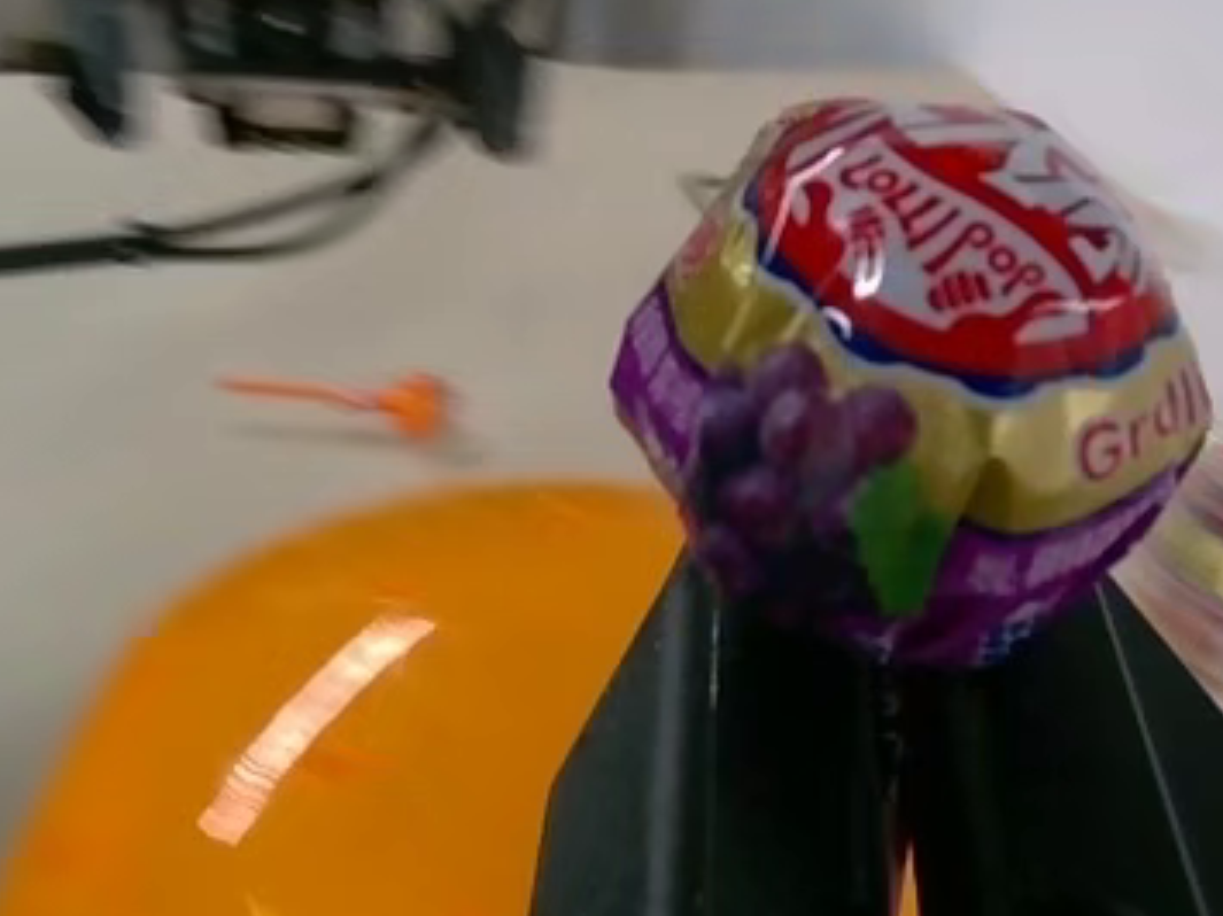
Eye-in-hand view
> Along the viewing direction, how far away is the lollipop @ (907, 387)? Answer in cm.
6.2
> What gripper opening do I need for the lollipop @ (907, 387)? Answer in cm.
2.8
